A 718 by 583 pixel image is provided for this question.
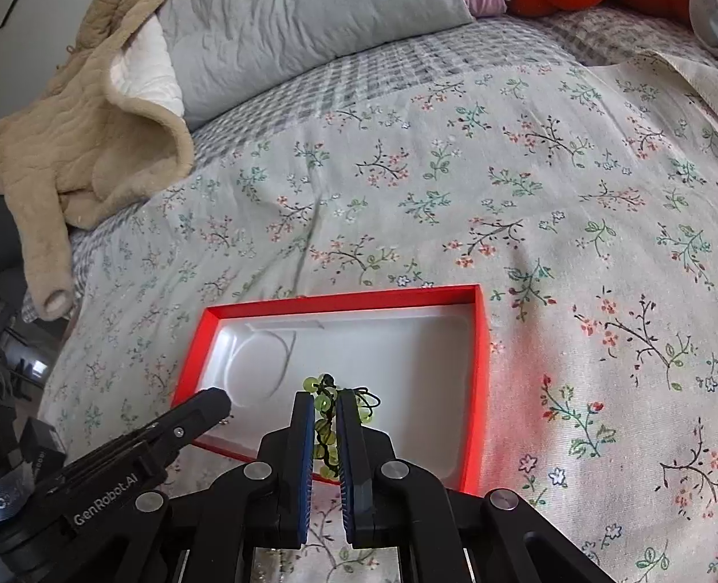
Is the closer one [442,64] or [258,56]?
[442,64]

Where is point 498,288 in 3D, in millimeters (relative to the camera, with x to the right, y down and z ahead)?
(87, -3, 208)

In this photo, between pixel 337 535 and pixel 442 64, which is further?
pixel 442 64

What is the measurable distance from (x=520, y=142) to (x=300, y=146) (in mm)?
233

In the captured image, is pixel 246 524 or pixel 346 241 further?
pixel 346 241

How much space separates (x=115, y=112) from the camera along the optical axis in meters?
0.646

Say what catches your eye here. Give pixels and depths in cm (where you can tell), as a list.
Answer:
- green beaded bracelet [324,424]
- red box [479,367]: 13.1 cm

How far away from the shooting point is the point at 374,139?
335 mm

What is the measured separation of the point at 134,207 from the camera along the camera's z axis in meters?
0.521

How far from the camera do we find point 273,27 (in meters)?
0.480

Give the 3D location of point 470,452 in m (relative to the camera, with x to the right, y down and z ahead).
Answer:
(0.042, 0.058, 0.115)

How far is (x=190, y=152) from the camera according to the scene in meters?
0.450

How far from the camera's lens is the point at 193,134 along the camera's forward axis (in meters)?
0.668

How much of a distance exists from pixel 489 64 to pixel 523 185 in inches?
7.04

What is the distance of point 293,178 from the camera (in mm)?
370

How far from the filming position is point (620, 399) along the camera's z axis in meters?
0.140

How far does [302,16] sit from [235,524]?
0.654 meters

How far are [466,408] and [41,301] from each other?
923mm
